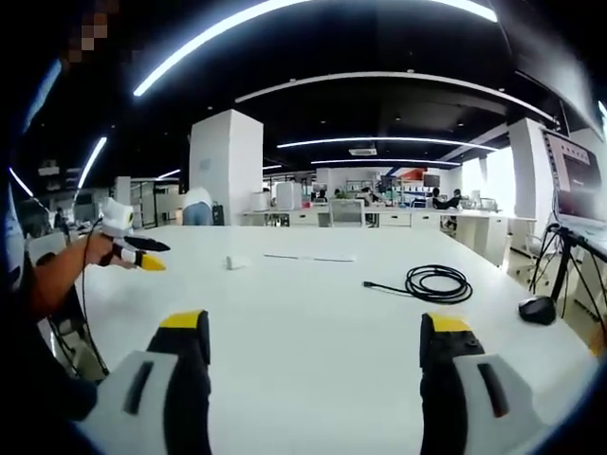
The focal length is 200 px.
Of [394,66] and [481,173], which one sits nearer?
[394,66]

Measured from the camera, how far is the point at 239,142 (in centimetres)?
305.2

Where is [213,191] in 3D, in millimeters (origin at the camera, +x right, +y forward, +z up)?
(-1652, 3006, 622)

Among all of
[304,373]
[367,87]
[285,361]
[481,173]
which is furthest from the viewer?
[481,173]

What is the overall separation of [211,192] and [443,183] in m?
6.719

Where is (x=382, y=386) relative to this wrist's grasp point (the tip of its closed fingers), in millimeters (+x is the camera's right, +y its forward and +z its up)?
(60, 23, -108)

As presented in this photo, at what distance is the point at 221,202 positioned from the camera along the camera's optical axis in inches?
117.78

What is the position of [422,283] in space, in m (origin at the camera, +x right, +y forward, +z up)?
(0.241, 0.384, -0.123)

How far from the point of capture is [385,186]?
5.606 meters

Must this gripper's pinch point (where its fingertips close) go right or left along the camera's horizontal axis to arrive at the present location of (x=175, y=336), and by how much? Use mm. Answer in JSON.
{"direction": "left", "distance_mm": 79}

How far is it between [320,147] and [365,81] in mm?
3223

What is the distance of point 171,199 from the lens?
5.876m

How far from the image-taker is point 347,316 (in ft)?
0.977

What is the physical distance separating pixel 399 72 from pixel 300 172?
4.019 meters

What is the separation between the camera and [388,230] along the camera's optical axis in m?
1.057

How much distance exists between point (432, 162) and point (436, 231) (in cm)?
604.2

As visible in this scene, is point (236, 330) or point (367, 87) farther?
point (367, 87)

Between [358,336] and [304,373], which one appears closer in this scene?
[304,373]

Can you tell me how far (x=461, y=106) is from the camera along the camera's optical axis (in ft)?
8.122

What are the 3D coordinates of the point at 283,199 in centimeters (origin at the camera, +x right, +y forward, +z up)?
(-41.7, 273.9, 39.9)

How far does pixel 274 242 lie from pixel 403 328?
0.684 m

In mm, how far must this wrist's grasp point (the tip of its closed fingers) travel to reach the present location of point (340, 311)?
206

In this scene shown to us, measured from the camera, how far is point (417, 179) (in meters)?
5.660

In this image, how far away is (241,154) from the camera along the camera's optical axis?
3142 mm

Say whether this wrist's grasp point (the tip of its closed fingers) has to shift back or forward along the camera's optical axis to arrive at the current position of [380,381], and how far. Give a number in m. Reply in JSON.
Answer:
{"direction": "forward", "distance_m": 0.030}

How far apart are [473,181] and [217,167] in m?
7.437

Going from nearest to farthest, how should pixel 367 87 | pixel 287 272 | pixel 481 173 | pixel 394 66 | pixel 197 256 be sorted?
1. pixel 287 272
2. pixel 197 256
3. pixel 394 66
4. pixel 367 87
5. pixel 481 173
